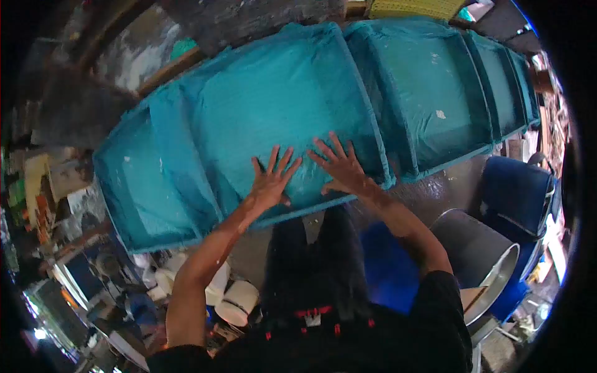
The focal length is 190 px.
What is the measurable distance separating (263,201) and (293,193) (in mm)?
125

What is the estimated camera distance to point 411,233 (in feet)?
1.076

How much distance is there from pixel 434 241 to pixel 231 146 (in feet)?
1.904

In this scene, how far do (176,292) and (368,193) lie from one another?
1.552ft

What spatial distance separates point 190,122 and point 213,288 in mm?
1275

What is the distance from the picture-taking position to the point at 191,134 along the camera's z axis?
0.480 metres

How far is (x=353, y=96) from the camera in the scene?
500 millimetres

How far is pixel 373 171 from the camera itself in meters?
0.537

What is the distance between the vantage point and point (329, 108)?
51.7 centimetres

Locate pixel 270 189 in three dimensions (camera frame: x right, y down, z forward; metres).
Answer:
(-0.073, 0.008, 0.492)

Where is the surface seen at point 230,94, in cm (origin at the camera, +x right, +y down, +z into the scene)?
(-20.1, -27.7, 49.5)

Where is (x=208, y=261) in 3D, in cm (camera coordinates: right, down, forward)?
(-17.4, 14.8, 32.0)

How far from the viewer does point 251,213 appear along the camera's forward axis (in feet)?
1.440

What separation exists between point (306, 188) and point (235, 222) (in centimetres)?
25.3

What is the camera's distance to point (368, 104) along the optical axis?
18.05 inches

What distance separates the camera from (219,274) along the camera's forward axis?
1.338 meters

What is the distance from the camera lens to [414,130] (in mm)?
522

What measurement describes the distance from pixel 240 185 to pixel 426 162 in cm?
64.3
